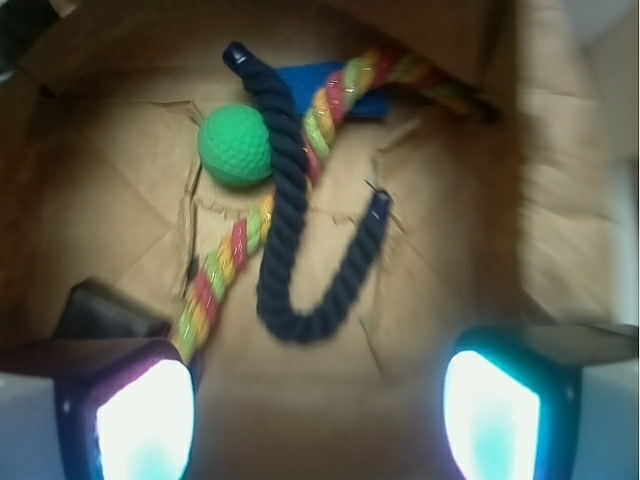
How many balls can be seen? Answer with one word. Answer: One
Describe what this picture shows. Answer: A gripper's brightly lit fingers are above a cardboard box holding a dark blue rope, a multicoloured rope, a green ball, a flat blue item and a dark object.
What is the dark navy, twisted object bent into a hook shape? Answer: A piece of rope
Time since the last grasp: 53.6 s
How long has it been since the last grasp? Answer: 53.6 seconds
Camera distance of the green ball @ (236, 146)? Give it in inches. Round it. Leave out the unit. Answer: 6
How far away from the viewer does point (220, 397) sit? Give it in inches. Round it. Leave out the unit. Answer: 7
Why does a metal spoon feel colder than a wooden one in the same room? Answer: Metal conducts heat away from your hand faster than wood does.
